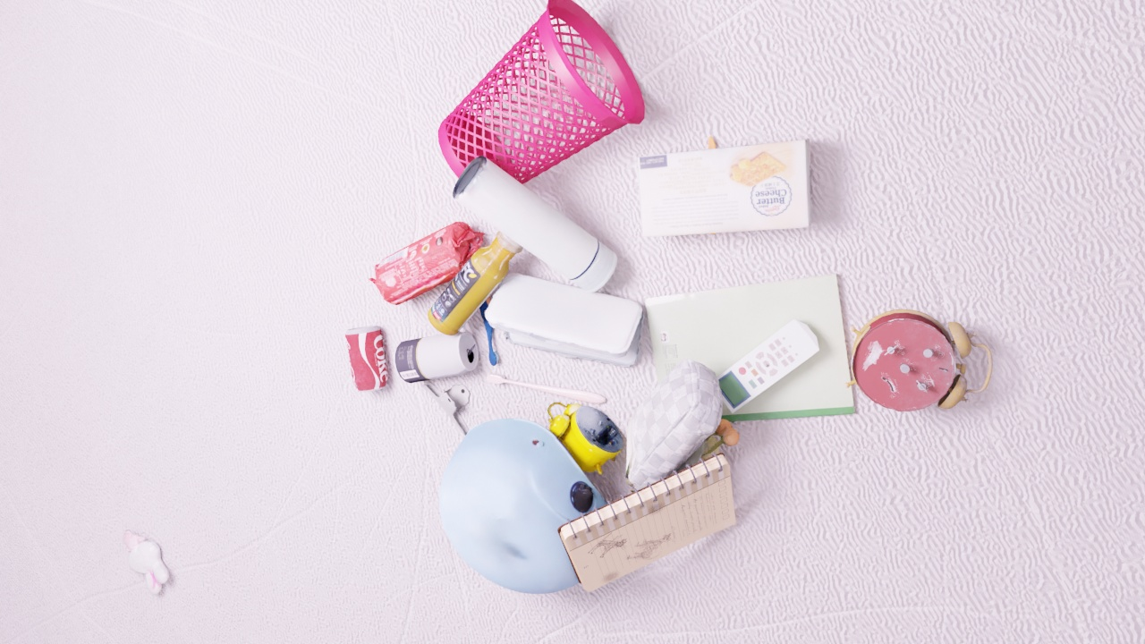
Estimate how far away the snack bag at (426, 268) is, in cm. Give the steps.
Edge pixels: (378, 288), (483, 234)
Physical span across the line of sight ≈ 17.1 cm
Span in pixels = √((483 - 378)² + (288 - 234)²) = 118 px
Focal length ≈ 820 px
Distance from the camera = focal length × physical span / span in pixels = 820 × 17.1 / 118 = 118.8 cm
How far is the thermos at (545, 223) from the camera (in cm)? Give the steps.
Edge pixels: (461, 173), (608, 280)
Physical span across the line of sight ≈ 23.4 cm
Span in pixels = √((608 - 461)² + (280 - 173)²) = 182 px
Distance from the camera = focal length × physical span / span in pixels = 820 × 23.4 / 182 = 105.4 cm
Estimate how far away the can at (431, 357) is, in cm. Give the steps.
Edge pixels: (395, 363), (478, 351)
Physical span across the line of sight ≈ 12.4 cm
Span in pixels = √((478 - 395)² + (363 - 351)²) = 84 px
Distance from the camera = focal length × physical span / span in pixels = 820 × 12.4 / 84 = 121.0 cm
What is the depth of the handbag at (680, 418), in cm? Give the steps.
Edge pixels: (718, 381), (626, 474)
Physical span across the line of sight ≈ 16.8 cm
Span in pixels = √((718 - 626)² + (474 - 381)²) = 131 px
Distance from the camera = focal length × physical span / span in pixels = 820 × 16.8 / 131 = 105.2 cm
